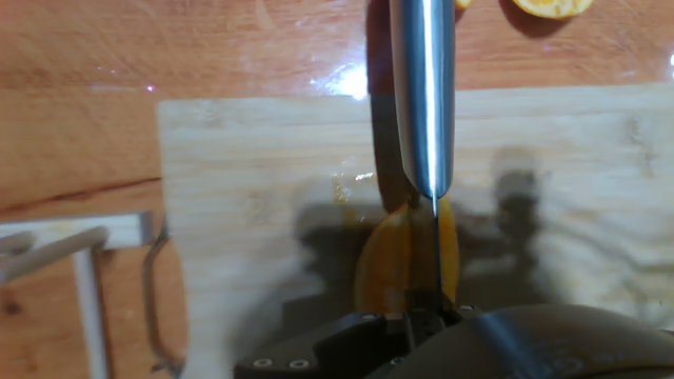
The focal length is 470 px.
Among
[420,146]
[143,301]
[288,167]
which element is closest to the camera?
[420,146]

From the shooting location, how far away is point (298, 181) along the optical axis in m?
0.277

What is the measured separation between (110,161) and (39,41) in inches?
3.18

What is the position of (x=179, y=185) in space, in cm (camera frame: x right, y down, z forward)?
(-9.5, -0.3, 27.5)

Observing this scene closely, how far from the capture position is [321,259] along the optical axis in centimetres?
28.2

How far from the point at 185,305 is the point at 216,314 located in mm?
28

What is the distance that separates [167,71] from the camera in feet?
0.937

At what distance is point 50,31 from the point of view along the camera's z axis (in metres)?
0.282

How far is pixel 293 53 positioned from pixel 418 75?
0.405ft

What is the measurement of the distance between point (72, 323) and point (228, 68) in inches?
7.33

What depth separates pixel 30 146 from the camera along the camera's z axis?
28.8 centimetres

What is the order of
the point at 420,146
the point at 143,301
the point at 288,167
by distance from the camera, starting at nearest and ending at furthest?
1. the point at 420,146
2. the point at 288,167
3. the point at 143,301

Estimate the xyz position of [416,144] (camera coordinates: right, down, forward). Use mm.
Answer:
(29, -19, 189)

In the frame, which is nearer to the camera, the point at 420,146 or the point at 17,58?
the point at 420,146

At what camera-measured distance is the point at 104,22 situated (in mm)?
282

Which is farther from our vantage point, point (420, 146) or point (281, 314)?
point (281, 314)

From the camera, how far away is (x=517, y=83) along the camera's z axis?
0.290 metres

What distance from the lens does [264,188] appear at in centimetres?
27.7

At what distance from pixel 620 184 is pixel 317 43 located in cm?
19.8

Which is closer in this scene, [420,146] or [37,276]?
[420,146]

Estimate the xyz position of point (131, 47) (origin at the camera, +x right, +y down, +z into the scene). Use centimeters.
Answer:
(-12.6, -8.5, 28.4)

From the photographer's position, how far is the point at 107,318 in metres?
0.299

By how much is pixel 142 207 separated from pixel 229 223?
5.9 centimetres
